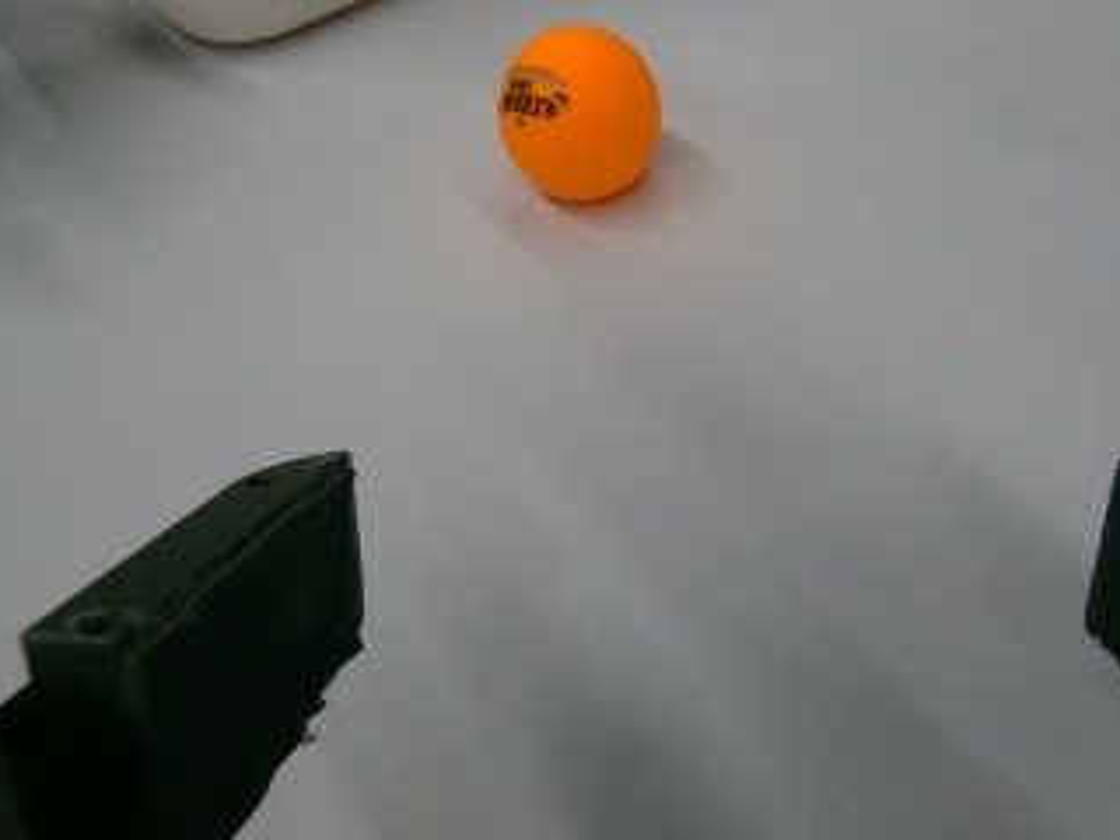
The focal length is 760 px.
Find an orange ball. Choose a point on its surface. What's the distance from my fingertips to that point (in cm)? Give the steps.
Where the fingertips would meet: pixel (706, 464), depth ≈ 11.2 cm
Orange ball: pixel (579, 92), depth ≈ 16.9 cm
Ahead = object depth − fingertip depth = 16.9 − 11.2 = 5.7 cm
Right of the fingertips ≈ -2.4 cm
Down from the fingertips ≈ -7.9 cm
Total distance = √(ahead² + right² + down²) = √(5.7² + (-2.4)² + (-7.9)²) = 10.0 cm
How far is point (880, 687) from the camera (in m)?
0.124
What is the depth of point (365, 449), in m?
0.159
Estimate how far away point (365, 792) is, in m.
0.121
